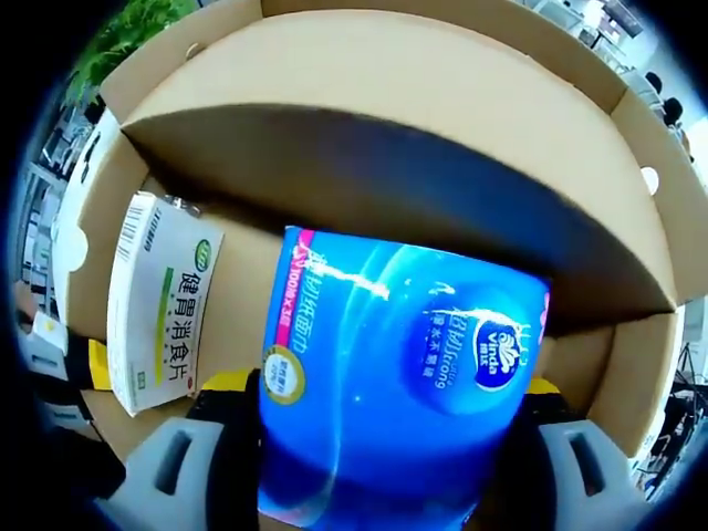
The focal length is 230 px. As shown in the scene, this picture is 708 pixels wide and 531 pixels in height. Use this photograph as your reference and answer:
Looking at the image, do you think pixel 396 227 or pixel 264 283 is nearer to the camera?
pixel 396 227

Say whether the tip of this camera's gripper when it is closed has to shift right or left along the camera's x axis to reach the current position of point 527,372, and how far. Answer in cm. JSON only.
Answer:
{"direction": "right", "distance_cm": 4.1}

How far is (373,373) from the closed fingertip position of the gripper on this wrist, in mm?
73

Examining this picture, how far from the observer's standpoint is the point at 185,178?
0.114 m

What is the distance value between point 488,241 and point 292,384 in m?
0.076

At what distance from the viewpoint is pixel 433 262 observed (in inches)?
2.66

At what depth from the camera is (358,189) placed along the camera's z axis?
0.228 feet

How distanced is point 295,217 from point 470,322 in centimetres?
10.2

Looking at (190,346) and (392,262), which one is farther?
(190,346)

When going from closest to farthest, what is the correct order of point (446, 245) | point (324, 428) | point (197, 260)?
point (324, 428), point (446, 245), point (197, 260)

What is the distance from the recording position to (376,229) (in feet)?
0.317

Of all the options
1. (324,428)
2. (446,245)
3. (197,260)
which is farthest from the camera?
(197,260)

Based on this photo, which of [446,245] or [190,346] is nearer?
[446,245]

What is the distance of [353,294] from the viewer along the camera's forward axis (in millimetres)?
66

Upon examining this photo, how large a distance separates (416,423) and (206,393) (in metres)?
0.081

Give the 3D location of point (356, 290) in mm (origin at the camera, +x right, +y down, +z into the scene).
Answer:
(-4, 6, 66)

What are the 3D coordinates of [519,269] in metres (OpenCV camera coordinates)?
(0.056, 0.000, 0.075)

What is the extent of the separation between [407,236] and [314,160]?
47 mm

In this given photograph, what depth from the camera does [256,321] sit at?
4.84 inches

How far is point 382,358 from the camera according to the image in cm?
6.1

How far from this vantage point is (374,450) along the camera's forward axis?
0.187 feet

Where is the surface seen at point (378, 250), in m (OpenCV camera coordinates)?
(0.002, -0.006, 0.069)

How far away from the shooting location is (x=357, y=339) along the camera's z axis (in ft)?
0.206

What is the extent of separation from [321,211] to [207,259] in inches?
3.37

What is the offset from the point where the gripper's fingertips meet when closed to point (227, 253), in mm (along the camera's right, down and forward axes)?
(-104, -66, 2)

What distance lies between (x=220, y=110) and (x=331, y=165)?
0.038 meters
